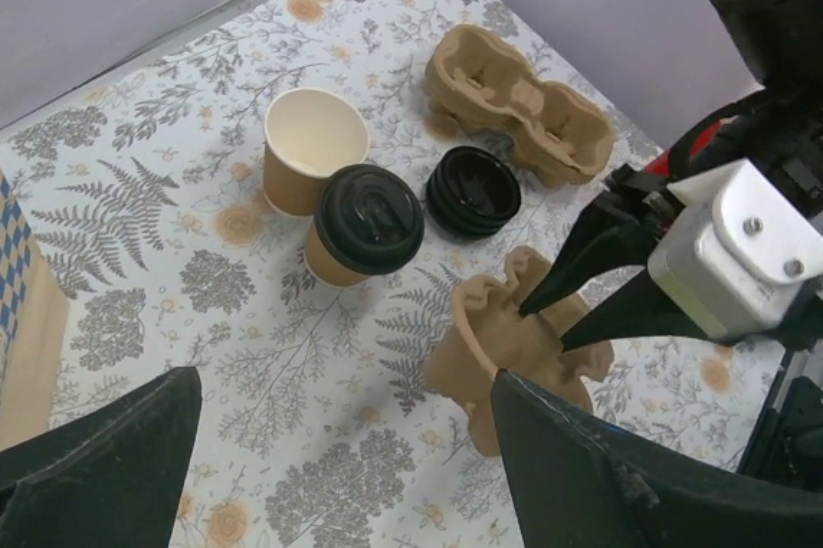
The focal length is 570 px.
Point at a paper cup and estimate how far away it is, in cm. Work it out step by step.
Position in the image: (315, 133)
Endpoints: (265, 150), (368, 153)
Apparent size = sqrt((368 - 265)**2 + (153 - 150)**2) = 103 px
True size ~ 8.3 cm
Distance from the camera = focal length * true size / apparent size = 570 * 8.3 / 103 = 45.9 cm
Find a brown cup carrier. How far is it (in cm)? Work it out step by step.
Position in the image: (482, 82)
Endpoints: (435, 52), (604, 167)
Apparent size = sqrt((604 - 435)**2 + (167 - 52)**2) = 204 px
True size ~ 21.2 cm
Distance from the camera = focal length * true size / apparent size = 570 * 21.2 / 204 = 59.2 cm
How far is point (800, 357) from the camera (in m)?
0.663
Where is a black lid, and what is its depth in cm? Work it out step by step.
Position in the image: (367, 216)
Endpoints: (321, 196), (418, 244)
Apparent size = sqrt((418 - 321)**2 + (244 - 196)**2) = 108 px
True size ~ 8.2 cm
Distance from the camera = focal length * true size / apparent size = 570 * 8.2 / 108 = 43.3 cm
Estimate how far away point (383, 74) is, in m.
0.624
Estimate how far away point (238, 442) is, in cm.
43.8
